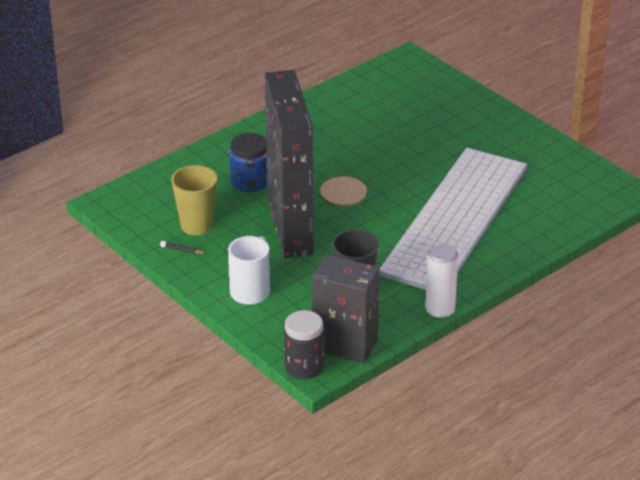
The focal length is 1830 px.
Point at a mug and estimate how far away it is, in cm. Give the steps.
Location: (249, 270)
Endpoints: (248, 237), (250, 303)
Span in the image = √((250 - 248)² + (303 - 237)²) = 66 px
Physical span ≈ 12.0 cm
Depth = focal length × physical span / span in the image = 1830 × 12.0 / 66 = 332.7 cm
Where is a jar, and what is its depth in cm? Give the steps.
Location: (304, 345)
Endpoints: (304, 311), (304, 379)
Span in the image = 379 - 311 = 68 px
Physical span ≈ 11.9 cm
Depth = focal length × physical span / span in the image = 1830 × 11.9 / 68 = 320.2 cm
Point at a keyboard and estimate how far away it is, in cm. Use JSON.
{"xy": [454, 214], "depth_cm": 350.9}
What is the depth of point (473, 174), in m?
3.608
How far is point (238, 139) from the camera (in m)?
3.565
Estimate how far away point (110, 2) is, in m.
5.748
